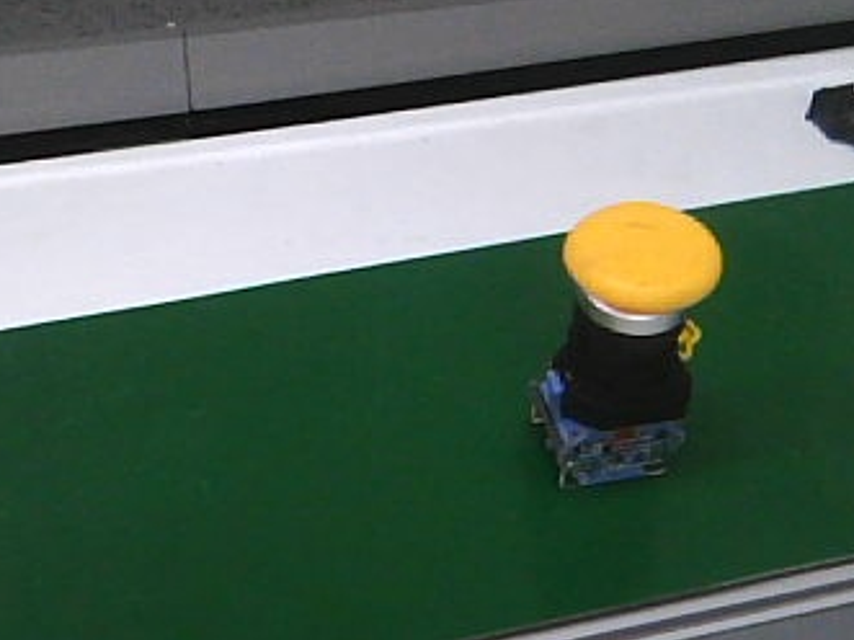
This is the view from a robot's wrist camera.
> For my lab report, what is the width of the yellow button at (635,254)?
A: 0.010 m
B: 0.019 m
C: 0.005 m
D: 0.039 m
D
